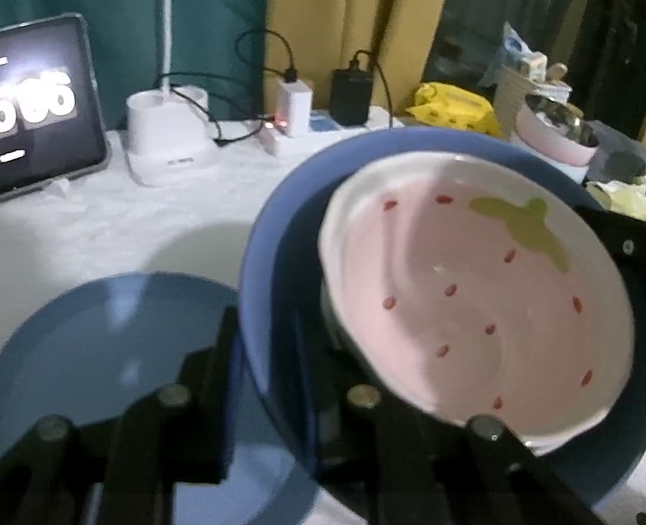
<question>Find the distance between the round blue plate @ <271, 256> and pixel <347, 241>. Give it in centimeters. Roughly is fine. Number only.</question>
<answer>3</answer>
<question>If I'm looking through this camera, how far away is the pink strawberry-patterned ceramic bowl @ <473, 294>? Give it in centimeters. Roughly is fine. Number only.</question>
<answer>17</answer>
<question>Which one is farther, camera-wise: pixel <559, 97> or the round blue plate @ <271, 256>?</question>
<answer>pixel <559, 97></answer>
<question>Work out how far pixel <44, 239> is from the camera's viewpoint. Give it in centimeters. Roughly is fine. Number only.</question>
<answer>30</answer>
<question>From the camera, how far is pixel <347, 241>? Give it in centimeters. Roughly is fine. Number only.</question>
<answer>14</answer>
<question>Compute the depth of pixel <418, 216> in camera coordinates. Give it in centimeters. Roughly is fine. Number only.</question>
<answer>17</answer>
